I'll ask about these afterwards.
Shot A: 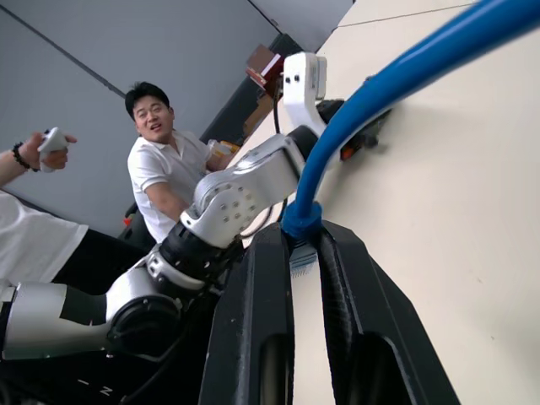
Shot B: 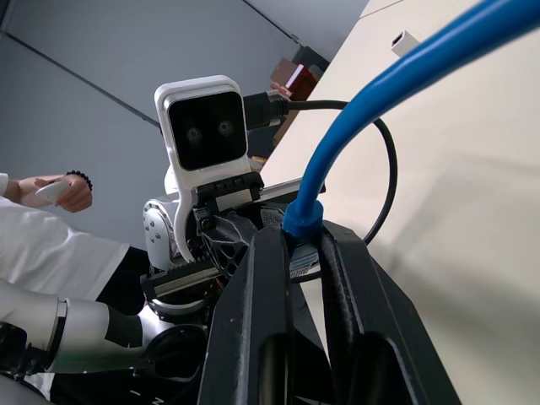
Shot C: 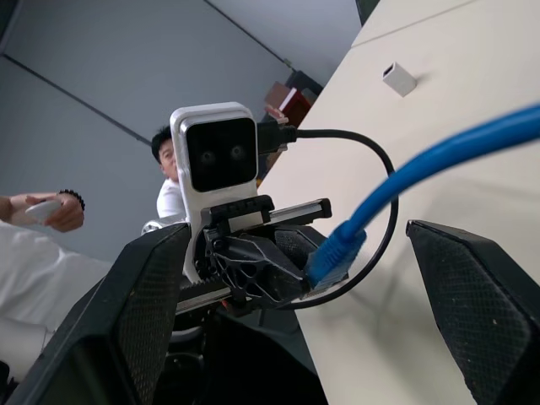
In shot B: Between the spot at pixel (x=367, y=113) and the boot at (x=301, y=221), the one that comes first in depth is the spot at pixel (x=367, y=113).
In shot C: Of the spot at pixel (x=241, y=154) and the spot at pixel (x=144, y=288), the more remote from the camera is the spot at pixel (x=241, y=154).
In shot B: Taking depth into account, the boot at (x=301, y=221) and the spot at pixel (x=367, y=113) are 35 millimeters apart.
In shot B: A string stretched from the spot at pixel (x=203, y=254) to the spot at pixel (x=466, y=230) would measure 171 millimeters.
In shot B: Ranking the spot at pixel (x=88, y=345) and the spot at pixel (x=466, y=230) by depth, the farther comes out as the spot at pixel (x=88, y=345).
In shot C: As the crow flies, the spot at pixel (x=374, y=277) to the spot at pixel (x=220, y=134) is 180 millimeters.
